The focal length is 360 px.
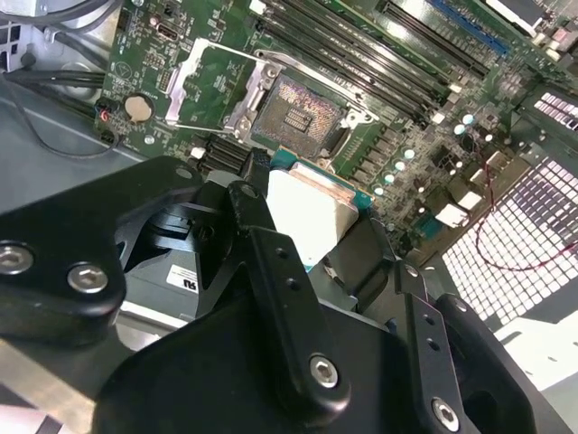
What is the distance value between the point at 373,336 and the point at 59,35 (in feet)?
1.005

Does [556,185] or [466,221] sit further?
[466,221]

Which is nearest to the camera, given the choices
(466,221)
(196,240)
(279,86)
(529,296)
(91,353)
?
(91,353)

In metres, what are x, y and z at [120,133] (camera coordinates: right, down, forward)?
(-0.137, -0.067, 0.293)

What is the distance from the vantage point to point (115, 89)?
0.272 meters

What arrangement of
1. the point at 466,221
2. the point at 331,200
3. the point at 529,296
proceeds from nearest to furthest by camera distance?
the point at 331,200
the point at 529,296
the point at 466,221

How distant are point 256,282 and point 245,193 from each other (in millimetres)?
38

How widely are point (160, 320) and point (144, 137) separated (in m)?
0.163

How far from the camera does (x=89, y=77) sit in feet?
0.908

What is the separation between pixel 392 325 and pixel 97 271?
7.3 cm

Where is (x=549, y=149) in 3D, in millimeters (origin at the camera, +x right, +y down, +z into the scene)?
(189, -47, 255)

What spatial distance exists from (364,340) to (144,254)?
0.061 metres

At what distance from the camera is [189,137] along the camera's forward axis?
29.4 cm

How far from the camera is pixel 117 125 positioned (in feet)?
0.948

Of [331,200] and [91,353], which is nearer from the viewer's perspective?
[91,353]

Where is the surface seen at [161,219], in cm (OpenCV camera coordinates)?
(-3.5, 0.1, 10.0)

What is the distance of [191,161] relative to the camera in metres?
0.286

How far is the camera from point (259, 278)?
0.078m

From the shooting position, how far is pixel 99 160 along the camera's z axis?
10.83 inches

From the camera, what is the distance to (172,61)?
26.0cm

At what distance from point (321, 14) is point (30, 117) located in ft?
0.747

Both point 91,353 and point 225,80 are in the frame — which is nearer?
point 91,353

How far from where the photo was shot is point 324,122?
0.920 ft
